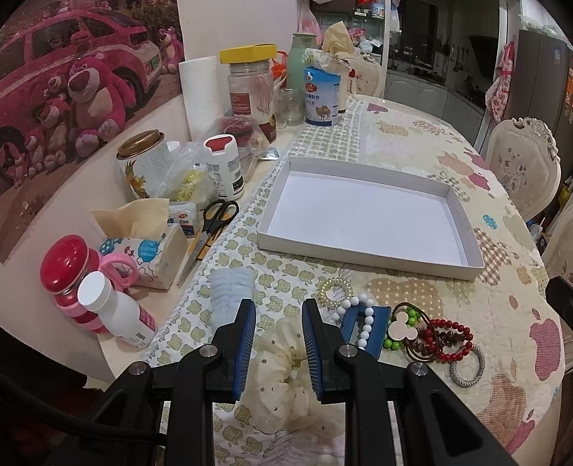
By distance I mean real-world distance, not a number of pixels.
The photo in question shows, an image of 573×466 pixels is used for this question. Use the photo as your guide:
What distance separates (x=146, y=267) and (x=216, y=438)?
8.51 inches

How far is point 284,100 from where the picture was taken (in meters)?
0.60

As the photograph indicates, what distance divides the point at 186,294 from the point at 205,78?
40.8cm

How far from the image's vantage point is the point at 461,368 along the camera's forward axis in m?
0.19

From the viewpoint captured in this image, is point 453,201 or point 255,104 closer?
point 453,201

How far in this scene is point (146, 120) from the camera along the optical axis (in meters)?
0.34

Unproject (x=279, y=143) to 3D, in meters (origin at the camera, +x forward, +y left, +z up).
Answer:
(0.557, 0.016, 0.221)

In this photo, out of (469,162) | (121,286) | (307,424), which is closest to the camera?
(307,424)

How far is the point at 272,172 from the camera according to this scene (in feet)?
1.51

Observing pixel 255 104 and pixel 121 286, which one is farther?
pixel 255 104

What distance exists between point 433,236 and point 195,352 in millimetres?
379

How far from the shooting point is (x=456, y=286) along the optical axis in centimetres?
27.0

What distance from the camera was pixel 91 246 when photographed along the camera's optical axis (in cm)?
27.3

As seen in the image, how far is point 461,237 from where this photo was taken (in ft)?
1.08

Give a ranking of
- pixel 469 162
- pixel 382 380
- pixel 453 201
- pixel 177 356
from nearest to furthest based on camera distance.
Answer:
pixel 382 380 → pixel 177 356 → pixel 453 201 → pixel 469 162

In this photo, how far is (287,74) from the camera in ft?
2.17

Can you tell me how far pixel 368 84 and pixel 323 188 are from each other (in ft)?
4.61

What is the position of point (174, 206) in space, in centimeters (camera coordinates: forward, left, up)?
(32.4, 16.6, 4.1)

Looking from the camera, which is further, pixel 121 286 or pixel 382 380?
pixel 121 286

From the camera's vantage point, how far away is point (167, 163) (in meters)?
0.32

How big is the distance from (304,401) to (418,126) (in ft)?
2.89

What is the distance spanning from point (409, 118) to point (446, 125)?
0.21 m

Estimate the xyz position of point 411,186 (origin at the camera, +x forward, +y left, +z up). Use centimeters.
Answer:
(41.3, -24.4, 9.3)
